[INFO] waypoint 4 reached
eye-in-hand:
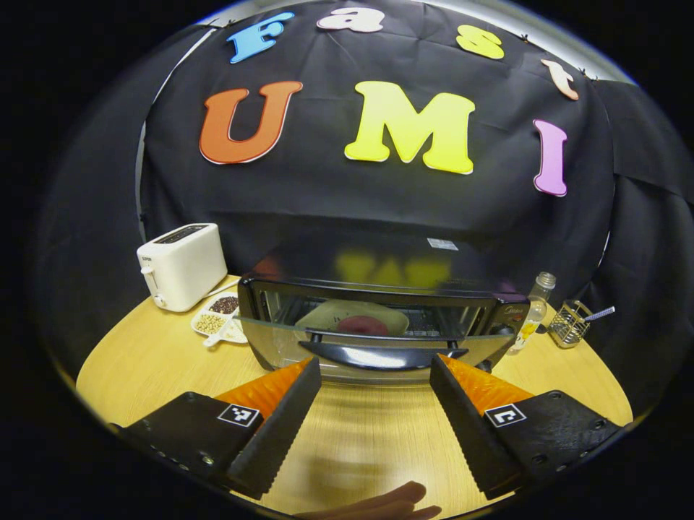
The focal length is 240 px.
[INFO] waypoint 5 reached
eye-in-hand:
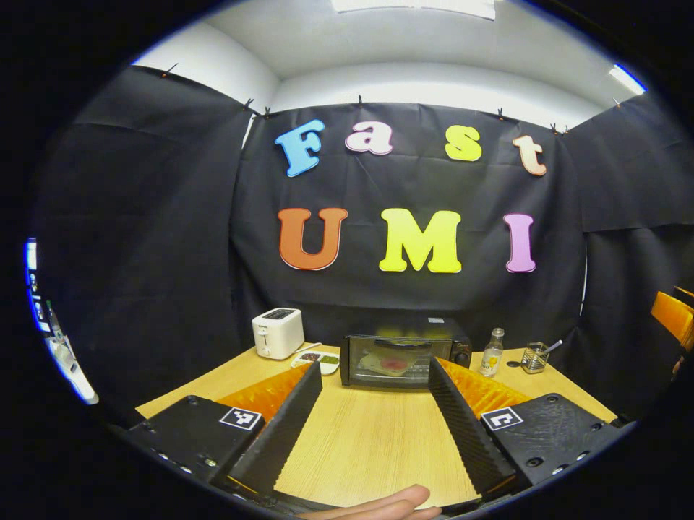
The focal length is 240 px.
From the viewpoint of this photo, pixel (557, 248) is 71.9 centimeters away.
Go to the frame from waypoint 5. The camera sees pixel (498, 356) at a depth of 50.1 centimeters.
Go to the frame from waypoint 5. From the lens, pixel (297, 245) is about 98.3 centimeters away.
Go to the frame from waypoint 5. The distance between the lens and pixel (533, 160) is 76.6 centimeters.
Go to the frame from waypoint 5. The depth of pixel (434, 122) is 89.4 centimeters.
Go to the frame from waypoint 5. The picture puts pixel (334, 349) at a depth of 86.4 centimeters.
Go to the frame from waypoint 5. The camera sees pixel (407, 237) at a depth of 89.7 centimeters.
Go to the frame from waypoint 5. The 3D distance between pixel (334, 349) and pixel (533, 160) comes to 138.2 centimeters.
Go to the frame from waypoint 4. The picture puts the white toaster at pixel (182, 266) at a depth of 38.7 centimeters.
